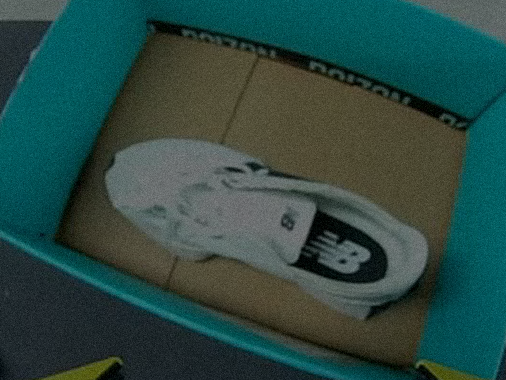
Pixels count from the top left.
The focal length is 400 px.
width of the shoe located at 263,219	73 mm
